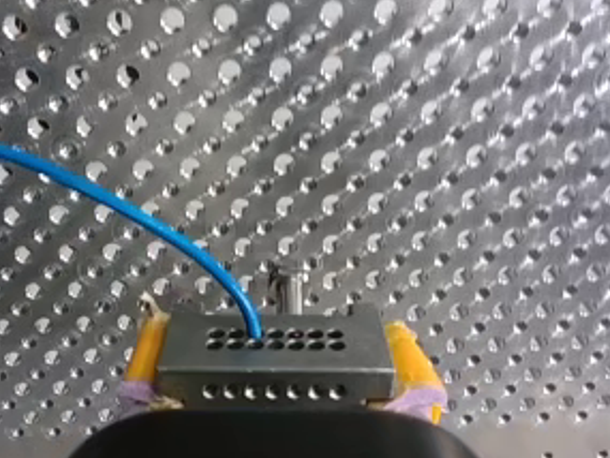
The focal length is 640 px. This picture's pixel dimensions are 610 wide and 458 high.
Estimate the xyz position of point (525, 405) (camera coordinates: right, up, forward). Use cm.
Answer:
(11.4, -9.2, 34.2)

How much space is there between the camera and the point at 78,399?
328mm

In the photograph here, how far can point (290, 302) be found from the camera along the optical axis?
27.8cm

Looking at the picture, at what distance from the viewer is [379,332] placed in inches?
4.75

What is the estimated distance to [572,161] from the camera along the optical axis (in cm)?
27.7

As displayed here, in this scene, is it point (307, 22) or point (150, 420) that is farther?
point (307, 22)

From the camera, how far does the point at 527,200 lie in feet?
0.933

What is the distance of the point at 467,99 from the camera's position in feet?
0.860

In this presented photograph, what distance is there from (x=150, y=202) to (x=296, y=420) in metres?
0.210

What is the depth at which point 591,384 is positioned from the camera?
338 millimetres

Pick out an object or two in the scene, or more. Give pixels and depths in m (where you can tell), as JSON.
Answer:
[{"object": "thin blue cable", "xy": [80, 182]}, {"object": "short metal pin", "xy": [287, 287], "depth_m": 0.285}, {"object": "silver perforated table", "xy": [506, 131], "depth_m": 0.272}]

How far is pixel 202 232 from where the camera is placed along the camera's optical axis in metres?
0.286

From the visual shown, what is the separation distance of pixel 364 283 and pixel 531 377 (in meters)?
0.105

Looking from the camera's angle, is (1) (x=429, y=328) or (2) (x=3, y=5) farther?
(1) (x=429, y=328)

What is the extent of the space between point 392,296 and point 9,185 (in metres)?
0.179

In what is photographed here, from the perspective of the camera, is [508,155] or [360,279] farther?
[360,279]

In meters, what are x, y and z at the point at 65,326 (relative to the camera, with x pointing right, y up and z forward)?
(-0.116, -0.047, 0.307)

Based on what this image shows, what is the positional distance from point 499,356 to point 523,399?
0.107 ft
